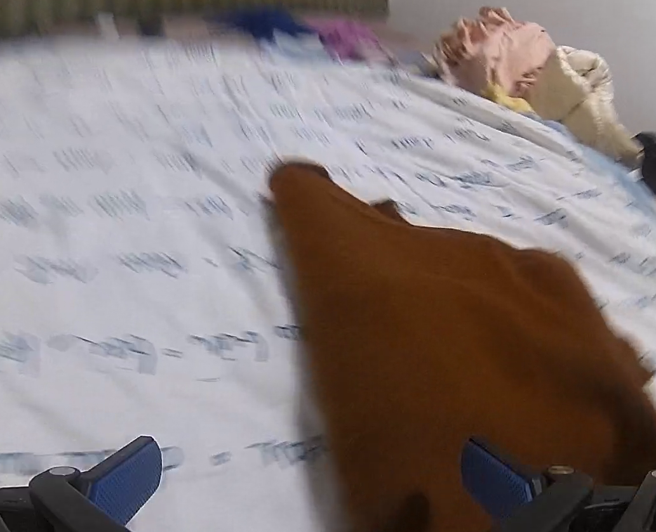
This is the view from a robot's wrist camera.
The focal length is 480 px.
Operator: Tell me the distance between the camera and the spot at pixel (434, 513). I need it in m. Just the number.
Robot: 0.160
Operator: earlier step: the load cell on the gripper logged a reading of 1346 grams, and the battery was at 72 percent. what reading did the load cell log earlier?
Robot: the load cell logged 1346 grams.
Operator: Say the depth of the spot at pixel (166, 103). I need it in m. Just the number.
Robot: 0.471
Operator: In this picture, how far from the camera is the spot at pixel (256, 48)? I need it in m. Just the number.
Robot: 0.967
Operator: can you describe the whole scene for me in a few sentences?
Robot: a brown piece of fabric is lying on a white sheet printed with rows of blue-grey writing. behind it there are crumpled cloths in pink, cream, blue and purple near a pale wall. two gripper fingers with blue pads poke in at the bottom of the view.
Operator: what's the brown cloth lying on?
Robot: a white sheet with printed writing
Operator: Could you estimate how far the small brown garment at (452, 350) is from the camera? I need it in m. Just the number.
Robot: 0.223
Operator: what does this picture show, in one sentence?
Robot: it shows a gripper's view of a brown cloth spread on a white patterned sheet, with more crumpled fabrics in the background.
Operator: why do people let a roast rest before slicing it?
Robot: resting helps the meat hold onto its juices when you cut it.
